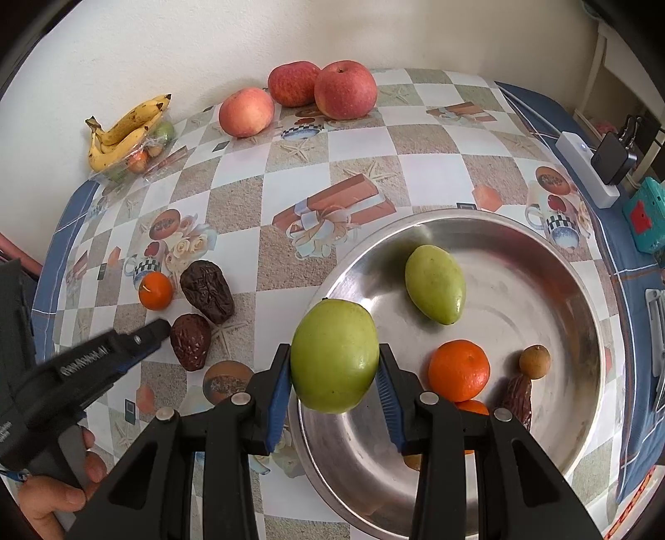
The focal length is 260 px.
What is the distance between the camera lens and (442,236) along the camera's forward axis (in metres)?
0.17

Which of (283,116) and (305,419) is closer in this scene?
(305,419)

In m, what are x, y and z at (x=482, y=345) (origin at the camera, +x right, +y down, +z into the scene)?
(0.109, 0.043, 0.158)

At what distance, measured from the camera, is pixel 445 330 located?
6.57 inches

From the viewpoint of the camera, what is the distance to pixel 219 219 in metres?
0.23

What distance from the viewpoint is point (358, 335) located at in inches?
3.98

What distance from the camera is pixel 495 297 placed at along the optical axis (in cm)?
16.6

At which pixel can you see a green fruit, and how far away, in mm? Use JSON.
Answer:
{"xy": [335, 355], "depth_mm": 97}

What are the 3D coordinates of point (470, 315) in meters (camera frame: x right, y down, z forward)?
(0.102, 0.022, 0.167)

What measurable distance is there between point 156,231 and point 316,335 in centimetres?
26.5

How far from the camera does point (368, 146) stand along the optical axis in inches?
9.06

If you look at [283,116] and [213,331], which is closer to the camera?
[213,331]

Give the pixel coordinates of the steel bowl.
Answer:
(582, 324)

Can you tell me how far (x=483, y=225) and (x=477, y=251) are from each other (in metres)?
0.02

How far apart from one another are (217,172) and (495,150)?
314mm

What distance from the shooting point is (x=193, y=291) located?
0.587 ft

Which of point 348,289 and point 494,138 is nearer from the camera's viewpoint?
point 348,289

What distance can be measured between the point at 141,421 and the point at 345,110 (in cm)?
39.4

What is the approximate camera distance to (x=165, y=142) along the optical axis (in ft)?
1.06
